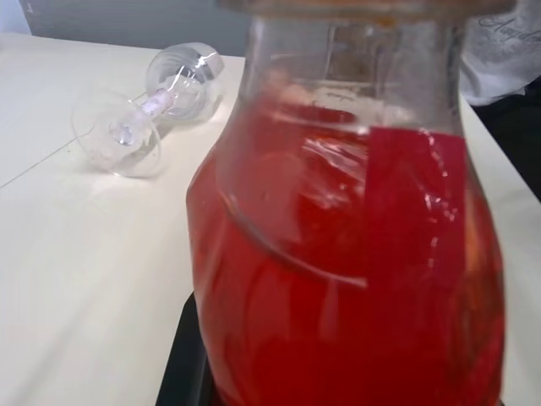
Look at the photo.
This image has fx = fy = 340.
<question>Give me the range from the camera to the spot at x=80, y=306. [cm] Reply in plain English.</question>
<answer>The spot at x=80, y=306 sits about 16.6 cm away.</answer>
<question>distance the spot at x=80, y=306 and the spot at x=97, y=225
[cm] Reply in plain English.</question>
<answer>Somewhere around 6.4 cm.</answer>
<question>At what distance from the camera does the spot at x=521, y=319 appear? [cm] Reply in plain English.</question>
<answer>Around 16.7 cm.</answer>
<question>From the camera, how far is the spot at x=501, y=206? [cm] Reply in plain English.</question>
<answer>Estimated at 23.2 cm.</answer>
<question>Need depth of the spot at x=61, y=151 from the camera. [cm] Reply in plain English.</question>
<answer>The camera is 28.2 cm from the spot at x=61, y=151.</answer>
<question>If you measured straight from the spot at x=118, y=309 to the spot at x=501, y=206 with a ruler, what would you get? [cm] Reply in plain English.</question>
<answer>Roughly 25.4 cm.</answer>
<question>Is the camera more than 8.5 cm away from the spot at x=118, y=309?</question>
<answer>yes</answer>
